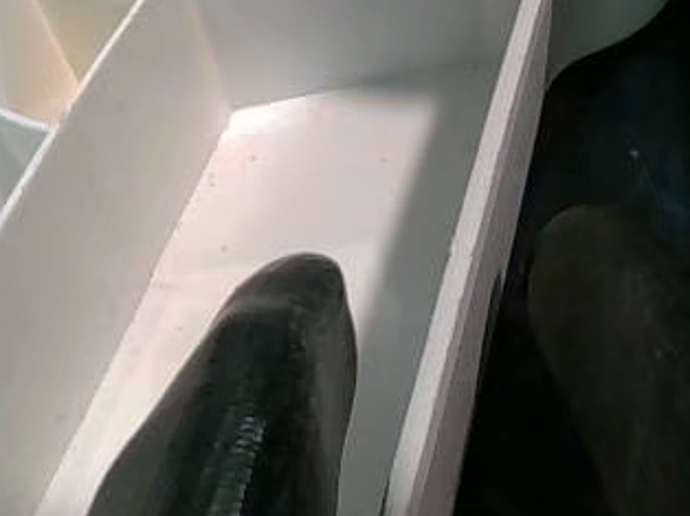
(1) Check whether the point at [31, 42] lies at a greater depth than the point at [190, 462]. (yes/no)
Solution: Yes.
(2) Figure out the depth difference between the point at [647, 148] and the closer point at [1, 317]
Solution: Approx. 3 cm.
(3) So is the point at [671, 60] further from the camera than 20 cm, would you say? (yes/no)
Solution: No.
